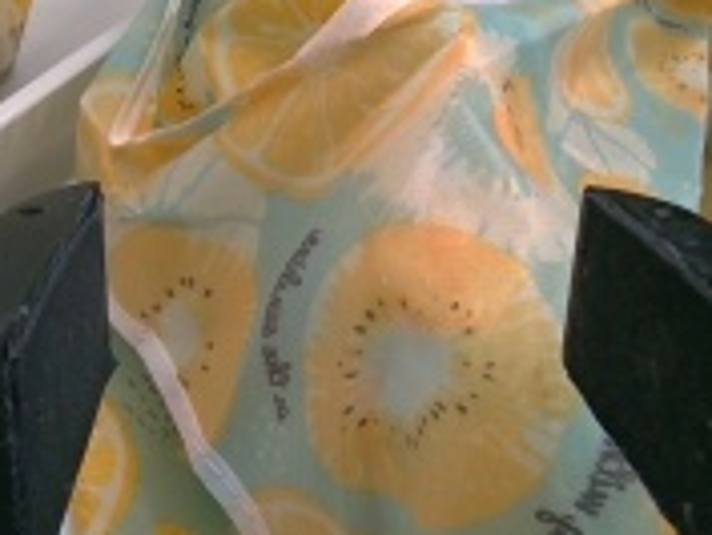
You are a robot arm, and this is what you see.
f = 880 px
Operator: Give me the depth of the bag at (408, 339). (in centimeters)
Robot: 12.9cm
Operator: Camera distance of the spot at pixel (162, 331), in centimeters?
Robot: 17.6cm
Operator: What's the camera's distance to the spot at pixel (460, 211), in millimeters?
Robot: 131mm
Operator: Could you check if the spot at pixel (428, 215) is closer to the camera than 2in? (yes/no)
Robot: no
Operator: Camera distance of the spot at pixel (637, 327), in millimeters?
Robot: 91mm
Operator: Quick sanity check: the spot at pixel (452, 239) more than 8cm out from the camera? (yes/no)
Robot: yes
